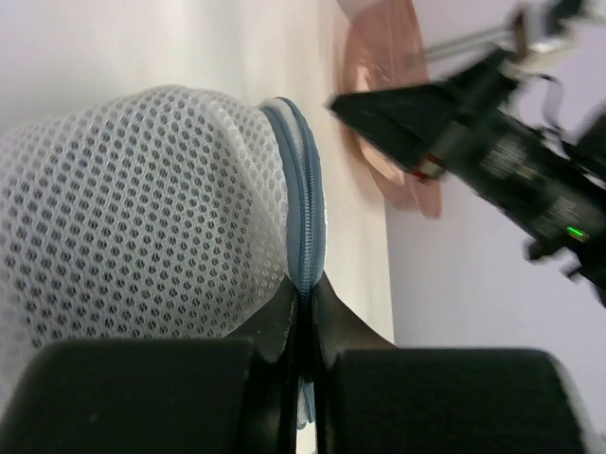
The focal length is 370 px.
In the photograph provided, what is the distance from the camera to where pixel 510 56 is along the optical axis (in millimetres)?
246

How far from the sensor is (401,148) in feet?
0.892

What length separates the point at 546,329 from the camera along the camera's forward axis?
27.55 inches

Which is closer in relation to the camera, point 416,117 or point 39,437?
point 39,437

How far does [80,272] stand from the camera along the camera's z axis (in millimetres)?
128

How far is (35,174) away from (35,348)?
0.195 feet

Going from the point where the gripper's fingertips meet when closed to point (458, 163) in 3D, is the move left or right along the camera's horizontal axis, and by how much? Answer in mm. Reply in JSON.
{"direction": "right", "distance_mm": 109}

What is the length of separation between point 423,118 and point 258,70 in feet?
0.715

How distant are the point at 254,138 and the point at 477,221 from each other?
0.741 meters

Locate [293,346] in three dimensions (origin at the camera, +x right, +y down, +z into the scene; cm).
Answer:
(-0.3, 2.4, 7.4)

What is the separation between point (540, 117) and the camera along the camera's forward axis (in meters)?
0.746

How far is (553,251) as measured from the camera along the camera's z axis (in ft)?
0.900

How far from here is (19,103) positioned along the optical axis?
193mm

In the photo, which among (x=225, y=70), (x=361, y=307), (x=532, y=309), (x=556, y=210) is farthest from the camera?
(x=532, y=309)

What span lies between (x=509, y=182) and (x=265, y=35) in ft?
1.045

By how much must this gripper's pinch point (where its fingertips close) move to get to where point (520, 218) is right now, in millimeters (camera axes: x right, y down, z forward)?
(158, -27, 122)

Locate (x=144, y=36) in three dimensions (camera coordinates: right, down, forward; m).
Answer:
(-0.121, -0.142, 0.270)

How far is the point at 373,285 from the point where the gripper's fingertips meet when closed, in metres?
0.552

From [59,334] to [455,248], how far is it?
77.9cm

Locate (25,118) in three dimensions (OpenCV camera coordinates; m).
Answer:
(-0.150, -0.059, 0.195)

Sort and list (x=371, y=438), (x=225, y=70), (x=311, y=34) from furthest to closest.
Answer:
(x=311, y=34) → (x=225, y=70) → (x=371, y=438)

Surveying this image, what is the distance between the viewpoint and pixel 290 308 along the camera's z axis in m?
0.100

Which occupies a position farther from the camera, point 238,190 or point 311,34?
point 311,34

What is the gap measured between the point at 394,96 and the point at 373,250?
45.8 centimetres

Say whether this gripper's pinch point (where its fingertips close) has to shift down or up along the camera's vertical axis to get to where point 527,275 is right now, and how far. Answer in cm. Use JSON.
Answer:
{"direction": "down", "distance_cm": 7.4}

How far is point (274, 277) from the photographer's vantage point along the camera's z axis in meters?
0.145

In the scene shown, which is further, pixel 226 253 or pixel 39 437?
pixel 226 253
